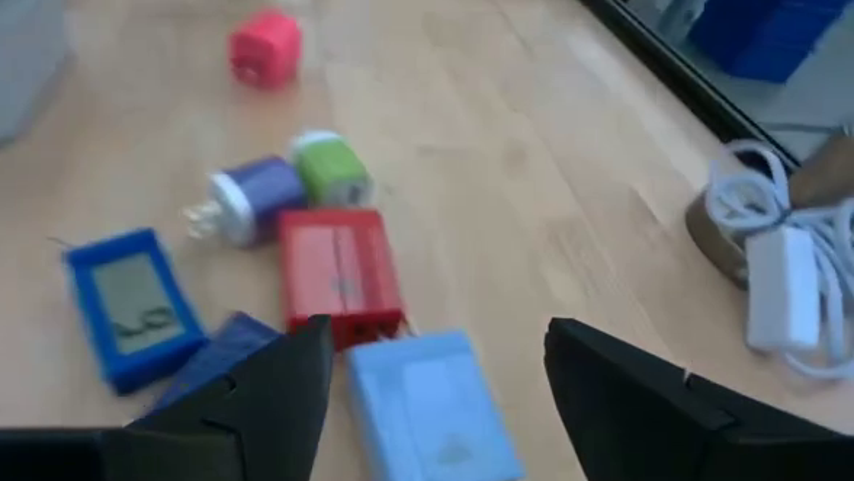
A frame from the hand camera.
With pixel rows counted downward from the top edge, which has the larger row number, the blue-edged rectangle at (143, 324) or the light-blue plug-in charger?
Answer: the light-blue plug-in charger
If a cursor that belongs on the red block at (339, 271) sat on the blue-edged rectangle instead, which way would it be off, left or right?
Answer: left
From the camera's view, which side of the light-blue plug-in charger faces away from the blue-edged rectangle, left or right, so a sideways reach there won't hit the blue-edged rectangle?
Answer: right
